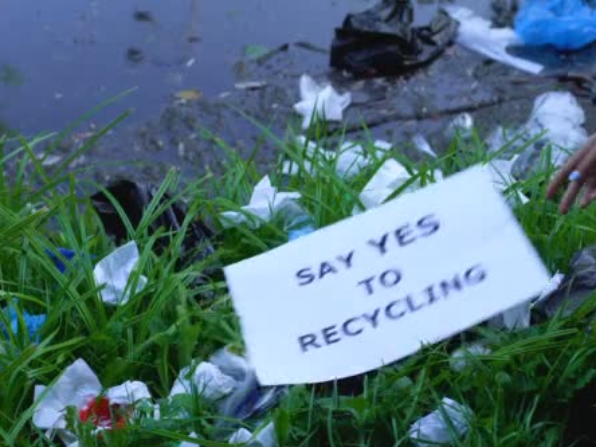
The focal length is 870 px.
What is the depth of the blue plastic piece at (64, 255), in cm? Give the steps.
Endpoints: (46, 253), (75, 253)
Real size ≈ 7.0 cm
Apparent size = 75 - 46 = 29 px
Distance = focal length * real size / apparent size = 870 * 7.0 / 29 = 210.0 cm
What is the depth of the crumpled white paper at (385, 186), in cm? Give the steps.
Endpoints: (362, 205), (402, 164)
Real size ≈ 16.0 cm
Apparent size = sqrt((402 - 362)^2 + (205 - 164)^2) = 57 px
Distance = focal length * real size / apparent size = 870 * 16.0 / 57 = 244.2 cm
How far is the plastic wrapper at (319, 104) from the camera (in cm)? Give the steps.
Endpoints: (295, 103), (351, 103)
Real size ≈ 22.6 cm
Apparent size = 351 - 295 = 56 px
Distance = focal length * real size / apparent size = 870 * 22.6 / 56 = 351.1 cm
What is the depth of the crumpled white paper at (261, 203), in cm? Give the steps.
Endpoints: (220, 216), (302, 209)
Real size ≈ 22.4 cm
Apparent size = sqrt((302 - 220)^2 + (216 - 209)^2) = 82 px
Distance = focal length * real size / apparent size = 870 * 22.4 / 82 = 237.7 cm
